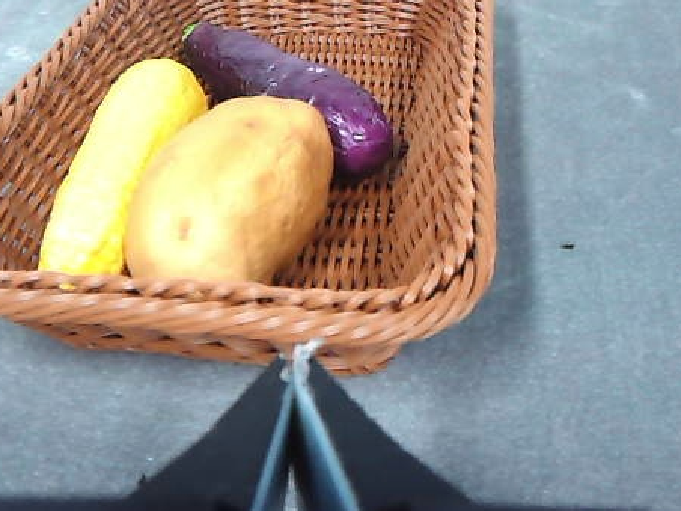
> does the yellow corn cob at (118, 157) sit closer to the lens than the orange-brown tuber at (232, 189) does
no
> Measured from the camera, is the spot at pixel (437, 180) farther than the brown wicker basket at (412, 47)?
no
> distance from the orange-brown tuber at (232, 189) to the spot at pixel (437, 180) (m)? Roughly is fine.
about 0.07m
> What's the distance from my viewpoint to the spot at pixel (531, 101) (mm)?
about 355mm
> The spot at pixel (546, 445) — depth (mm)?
about 221mm
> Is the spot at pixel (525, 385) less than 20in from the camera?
yes
